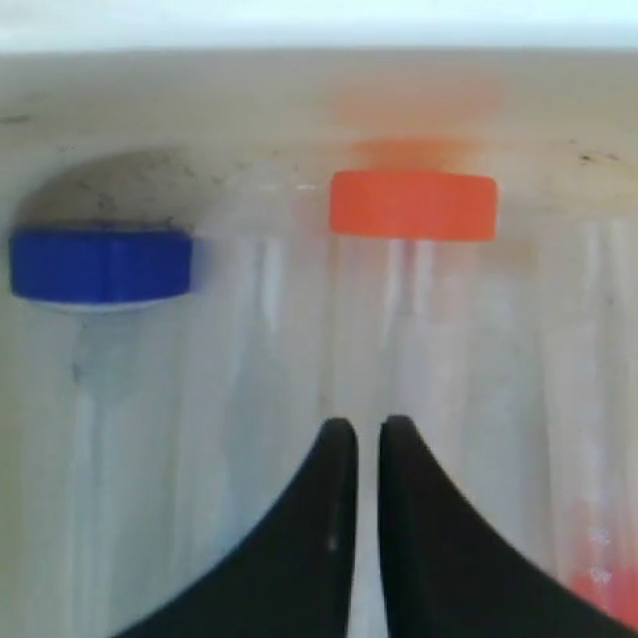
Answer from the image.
how should u move the fingers to reach the blue cap located at (100, 262) (side, height, depth)
No need to be exact.
Left: 0.05 m, then up: 0.04 m, then forward: 0.01 m.
you're the gripper. is the orange cap located at (378, 202) less than 0.02 m from your fingertips?
No.
